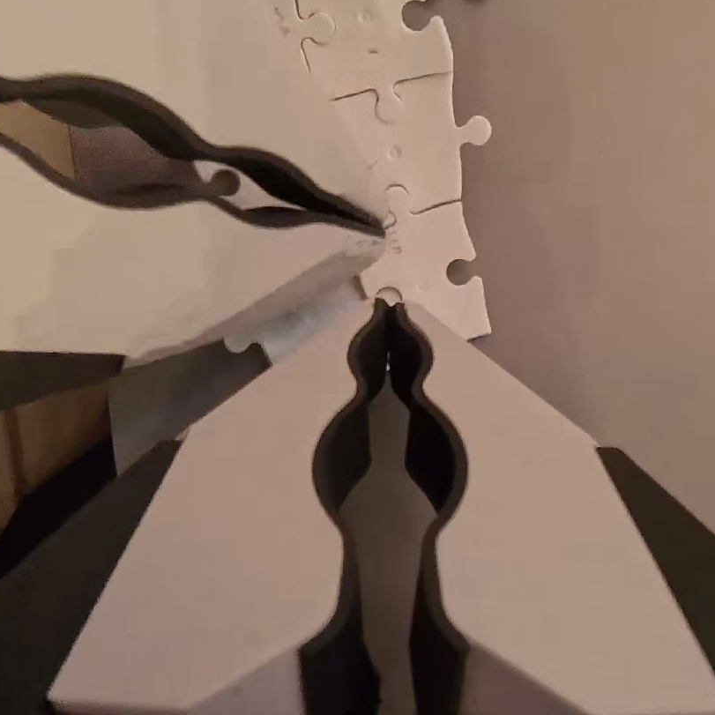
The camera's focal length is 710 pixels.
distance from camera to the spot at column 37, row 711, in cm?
6 cm.
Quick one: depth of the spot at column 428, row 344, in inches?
5 in.
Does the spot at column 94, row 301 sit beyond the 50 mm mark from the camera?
Yes.
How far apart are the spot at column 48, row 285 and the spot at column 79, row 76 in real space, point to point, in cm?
3 cm.
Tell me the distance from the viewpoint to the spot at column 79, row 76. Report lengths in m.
0.09 m.
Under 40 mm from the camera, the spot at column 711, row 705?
No.
